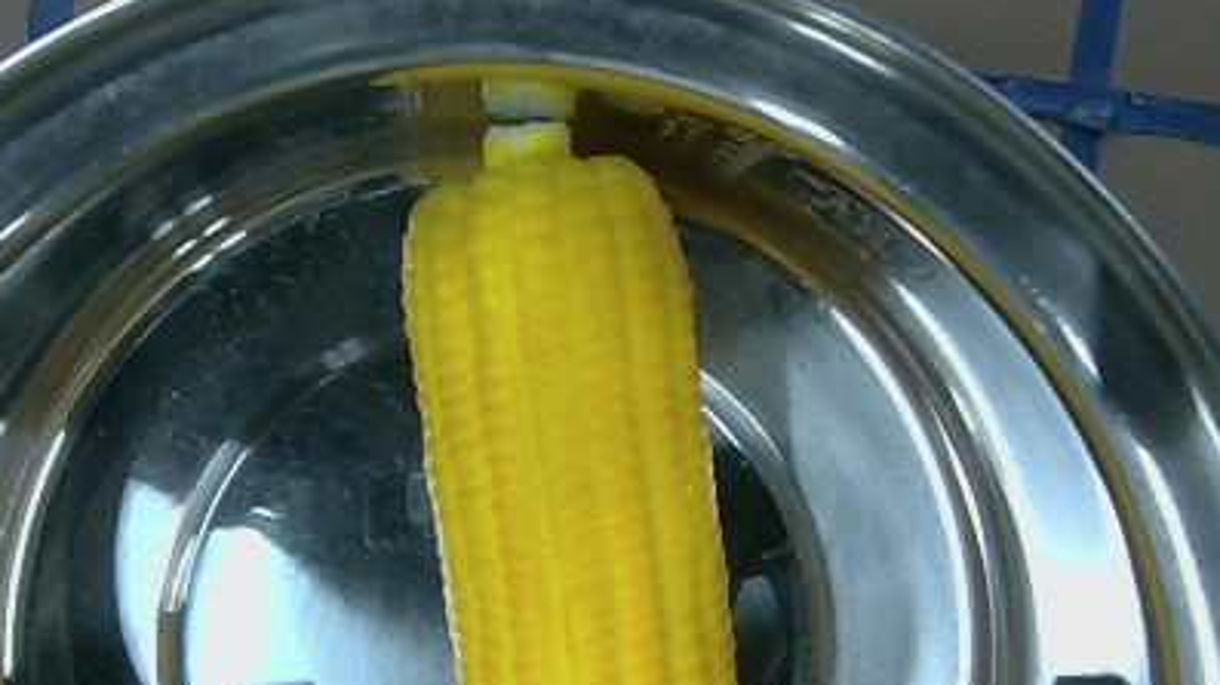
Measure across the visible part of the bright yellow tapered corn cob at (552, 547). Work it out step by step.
Actual size ≈ 4.5 cm
Opposite edges: (443, 561), (718, 527)
Apparent size = sqrt((718 - 443)^2 + (561 - 527)^2) = 277 px
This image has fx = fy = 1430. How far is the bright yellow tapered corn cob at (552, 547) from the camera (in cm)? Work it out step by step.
Distance from the camera = focal length * actual size / apparent size = 1430 * 4.5 / 277 = 23.2 cm
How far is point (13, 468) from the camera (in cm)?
25.2
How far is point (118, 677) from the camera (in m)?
0.277
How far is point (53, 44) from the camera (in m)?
0.201
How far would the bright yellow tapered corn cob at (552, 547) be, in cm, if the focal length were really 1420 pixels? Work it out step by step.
Distance from the camera = focal length * actual size / apparent size = 1420 * 4.5 / 277 = 23.1 cm
